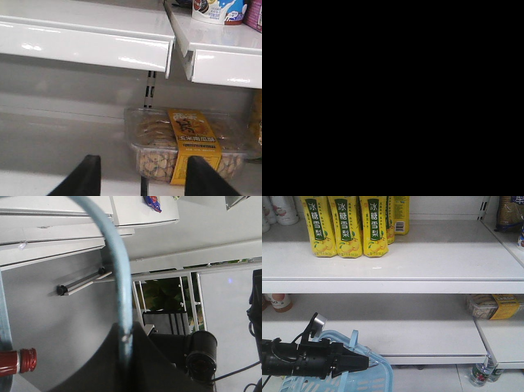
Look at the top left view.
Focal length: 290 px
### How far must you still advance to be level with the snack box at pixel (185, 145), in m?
0.330

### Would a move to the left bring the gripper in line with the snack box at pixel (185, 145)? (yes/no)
No

